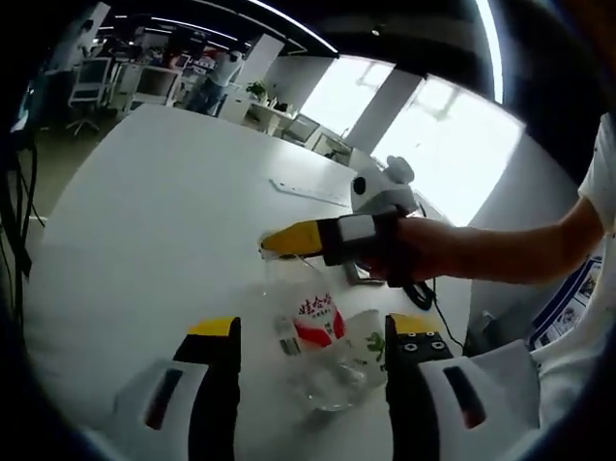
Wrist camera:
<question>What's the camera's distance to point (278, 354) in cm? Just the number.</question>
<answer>18</answer>
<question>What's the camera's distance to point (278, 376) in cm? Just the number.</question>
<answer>16</answer>
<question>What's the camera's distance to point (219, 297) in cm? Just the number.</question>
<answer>19</answer>
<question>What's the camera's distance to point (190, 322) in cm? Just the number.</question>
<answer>15</answer>
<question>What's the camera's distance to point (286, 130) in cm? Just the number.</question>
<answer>269</answer>
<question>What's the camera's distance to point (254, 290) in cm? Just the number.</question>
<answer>23</answer>
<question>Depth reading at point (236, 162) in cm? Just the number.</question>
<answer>49</answer>
